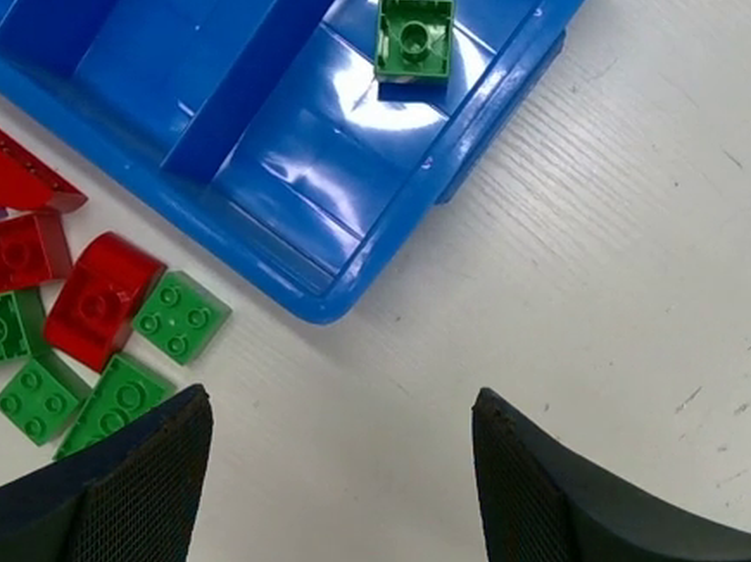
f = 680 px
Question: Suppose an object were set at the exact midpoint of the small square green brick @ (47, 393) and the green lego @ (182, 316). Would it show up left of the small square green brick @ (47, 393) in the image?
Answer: no

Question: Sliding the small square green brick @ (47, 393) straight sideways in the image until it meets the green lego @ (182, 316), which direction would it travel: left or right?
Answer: right

